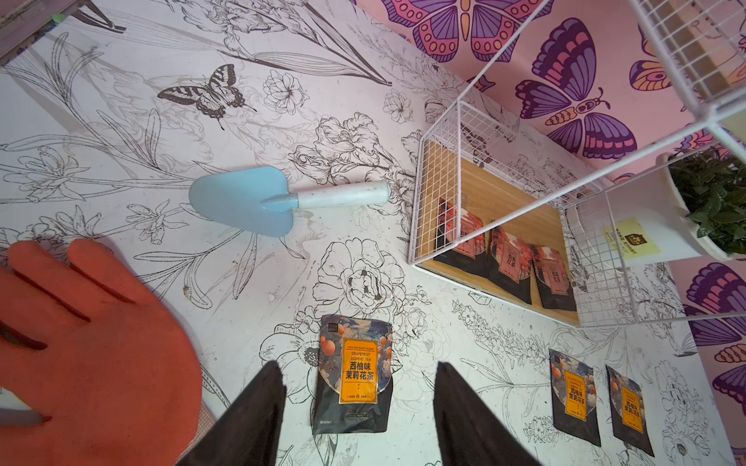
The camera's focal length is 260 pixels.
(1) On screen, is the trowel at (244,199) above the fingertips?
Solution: yes
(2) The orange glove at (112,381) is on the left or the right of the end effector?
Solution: left
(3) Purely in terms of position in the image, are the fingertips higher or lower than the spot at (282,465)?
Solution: higher
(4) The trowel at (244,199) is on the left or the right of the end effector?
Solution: left
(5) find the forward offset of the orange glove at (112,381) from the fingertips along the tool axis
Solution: 50 millimetres
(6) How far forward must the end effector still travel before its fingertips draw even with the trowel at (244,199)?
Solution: 171 millimetres
